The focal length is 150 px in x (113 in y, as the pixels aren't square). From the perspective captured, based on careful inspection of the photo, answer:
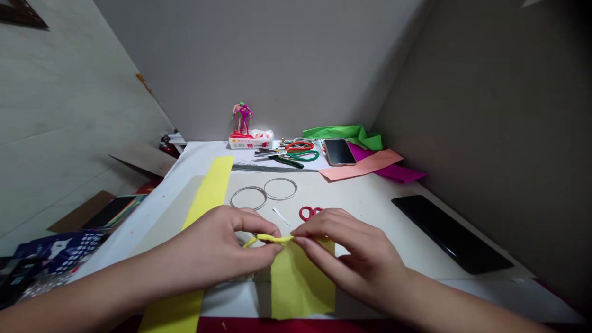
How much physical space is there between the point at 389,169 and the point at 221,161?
51.0 cm

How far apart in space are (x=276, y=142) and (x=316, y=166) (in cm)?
24.5

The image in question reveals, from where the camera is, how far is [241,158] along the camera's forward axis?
1.632 feet

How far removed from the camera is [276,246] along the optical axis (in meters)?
0.148

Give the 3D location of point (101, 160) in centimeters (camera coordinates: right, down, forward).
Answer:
(-151.0, -6.8, 97.5)

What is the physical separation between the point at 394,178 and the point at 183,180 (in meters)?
0.562

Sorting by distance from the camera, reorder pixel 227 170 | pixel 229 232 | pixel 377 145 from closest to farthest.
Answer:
pixel 229 232 → pixel 227 170 → pixel 377 145

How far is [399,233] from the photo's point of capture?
0.286 m

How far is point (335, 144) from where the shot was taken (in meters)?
0.823

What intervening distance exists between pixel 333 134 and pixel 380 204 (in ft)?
1.278

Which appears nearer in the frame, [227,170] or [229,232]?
[229,232]

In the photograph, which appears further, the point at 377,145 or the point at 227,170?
the point at 377,145

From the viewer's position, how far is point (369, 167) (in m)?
0.454

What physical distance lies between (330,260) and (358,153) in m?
0.454

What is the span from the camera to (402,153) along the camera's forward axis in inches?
18.92

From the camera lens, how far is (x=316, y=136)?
24.34 inches

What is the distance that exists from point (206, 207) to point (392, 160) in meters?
0.526

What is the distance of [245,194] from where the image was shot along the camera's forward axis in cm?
33.4

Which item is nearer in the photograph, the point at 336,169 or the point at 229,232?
the point at 229,232

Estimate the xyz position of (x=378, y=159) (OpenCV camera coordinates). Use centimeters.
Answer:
(24.6, -2.7, 48.1)

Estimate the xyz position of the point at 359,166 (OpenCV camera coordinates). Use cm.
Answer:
(18.5, -0.1, 46.4)

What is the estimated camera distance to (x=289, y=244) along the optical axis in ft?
0.543

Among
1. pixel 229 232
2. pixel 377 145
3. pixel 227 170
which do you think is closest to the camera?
pixel 229 232
